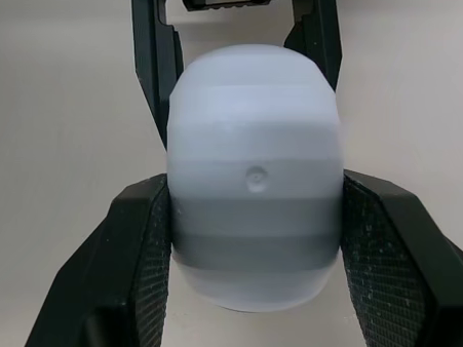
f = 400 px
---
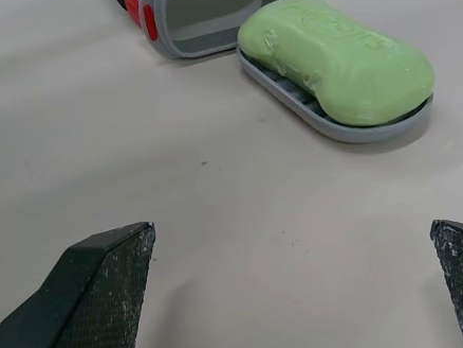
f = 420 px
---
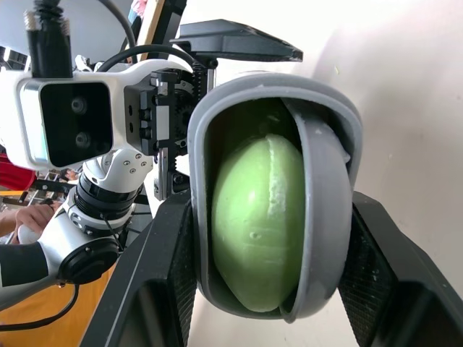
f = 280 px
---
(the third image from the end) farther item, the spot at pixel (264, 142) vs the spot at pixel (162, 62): The spot at pixel (162, 62)
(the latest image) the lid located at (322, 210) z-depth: 5.7 cm
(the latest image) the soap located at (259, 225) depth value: 5.9 cm
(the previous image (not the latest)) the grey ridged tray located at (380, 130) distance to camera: 15.7 cm
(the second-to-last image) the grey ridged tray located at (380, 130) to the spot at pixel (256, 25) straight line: 8.1 cm
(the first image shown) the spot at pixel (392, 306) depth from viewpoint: 6.9 cm
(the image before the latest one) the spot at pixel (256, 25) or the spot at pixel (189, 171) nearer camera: The spot at pixel (189, 171)
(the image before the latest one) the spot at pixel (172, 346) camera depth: 10.9 cm
